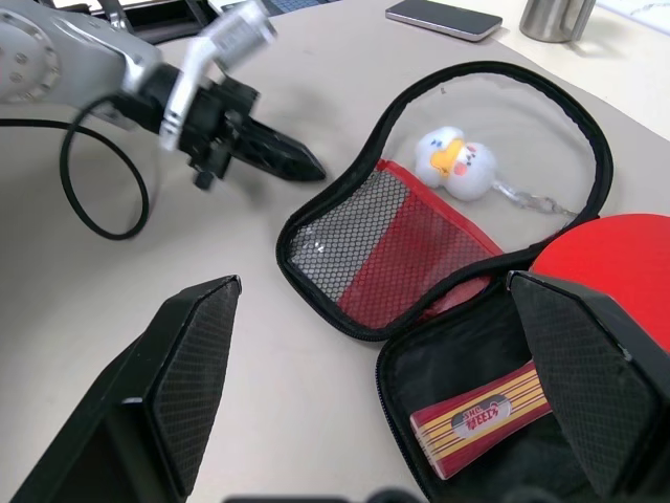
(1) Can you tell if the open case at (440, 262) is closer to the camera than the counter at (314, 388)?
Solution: no
